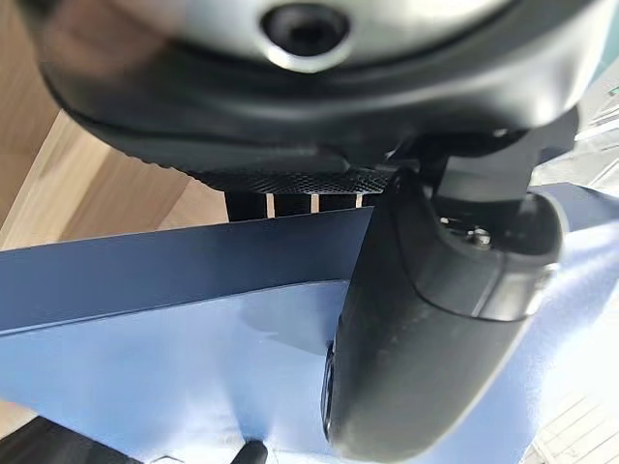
front-most of the spot at column 597, row 206, the spot at column 183, row 21: the spot at column 183, row 21
the spot at column 178, row 300 to the spot at column 162, row 405 dist: 6.5 cm
the spot at column 24, row 271 depth: 9.8 cm
measured depth of the spot at column 178, row 300: 9.7 cm
range to the spot at column 408, row 329: 6.3 cm
the spot at column 162, row 405 observed depth: 12.8 cm
